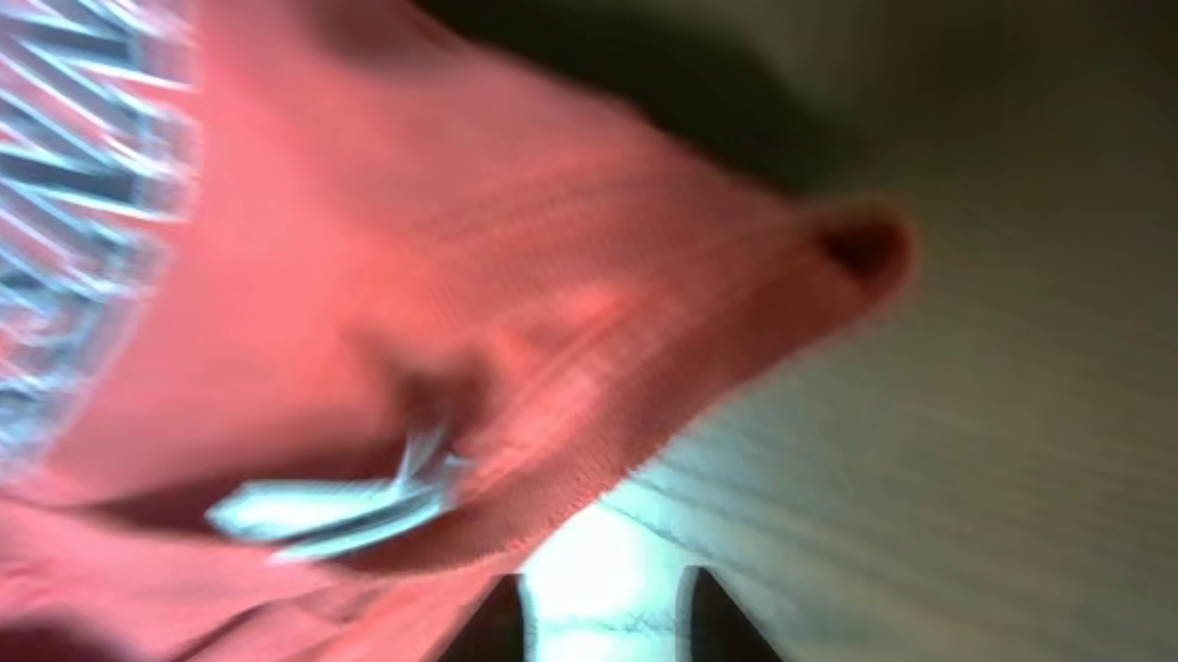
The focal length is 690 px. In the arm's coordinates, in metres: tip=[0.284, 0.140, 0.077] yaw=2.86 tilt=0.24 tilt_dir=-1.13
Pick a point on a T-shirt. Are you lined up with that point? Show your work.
T-shirt: pixel (316, 238)
Spot straight below the gripper: (658, 422)
Gap right in the picture ≈ -0.060 m
Gap up in the picture ≈ 0.050 m
Picture right, in the arm's axes = (cos(yaw), sin(yaw)) = (cos(2.86), sin(2.86)) = (-0.961, 0.278)
Picture up, in the arm's axes = (-sin(yaw), cos(yaw)) = (-0.278, -0.961)
Move = gap right · picture right + gap up · picture up = -0.060 · (-0.961, 0.278) + 0.050 · (-0.278, -0.961) = (0.044, -0.065) m
Goal = tip + move = (0.284, 0.140) + (0.044, -0.065) = (0.328, 0.075) m
Length of the move = √(0.044² + (-0.065)²) = 0.078 m
Lined up (within 0.02 m)? 0.078 ≥ 0.02, so no
